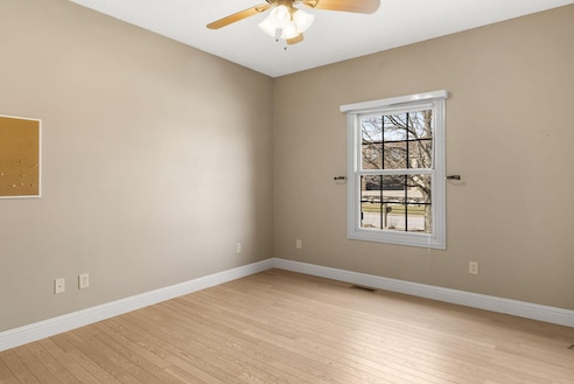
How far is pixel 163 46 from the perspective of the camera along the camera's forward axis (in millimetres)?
3497

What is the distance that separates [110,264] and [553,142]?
402 cm

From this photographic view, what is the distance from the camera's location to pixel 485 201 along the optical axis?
356 centimetres

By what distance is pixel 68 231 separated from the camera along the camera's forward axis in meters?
2.78

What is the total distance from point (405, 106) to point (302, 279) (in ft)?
7.69

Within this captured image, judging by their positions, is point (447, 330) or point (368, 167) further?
point (368, 167)

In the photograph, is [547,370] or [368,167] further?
[368,167]

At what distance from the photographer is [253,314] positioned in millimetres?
3280

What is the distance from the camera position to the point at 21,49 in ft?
8.05

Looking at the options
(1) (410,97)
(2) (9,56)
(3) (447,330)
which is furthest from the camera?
(1) (410,97)

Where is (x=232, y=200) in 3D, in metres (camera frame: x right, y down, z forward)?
(-0.69, 0.10, 4.41)

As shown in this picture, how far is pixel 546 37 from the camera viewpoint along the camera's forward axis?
3.26m

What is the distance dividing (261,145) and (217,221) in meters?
1.28

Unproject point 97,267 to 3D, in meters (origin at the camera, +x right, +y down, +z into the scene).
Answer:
(-1.67, 0.67, 3.00)

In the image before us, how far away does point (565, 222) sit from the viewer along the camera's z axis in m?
3.24

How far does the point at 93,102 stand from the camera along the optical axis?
2919mm

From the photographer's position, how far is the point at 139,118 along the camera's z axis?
130 inches

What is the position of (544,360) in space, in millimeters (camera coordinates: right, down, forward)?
(1729, 1135, 2642)

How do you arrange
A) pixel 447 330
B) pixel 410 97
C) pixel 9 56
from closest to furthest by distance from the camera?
pixel 9 56 → pixel 447 330 → pixel 410 97

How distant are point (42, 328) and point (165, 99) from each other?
2.30 metres

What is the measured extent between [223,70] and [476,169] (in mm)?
2936

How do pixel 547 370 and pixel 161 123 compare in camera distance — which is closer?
pixel 547 370

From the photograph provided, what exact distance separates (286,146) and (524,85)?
2.64 metres
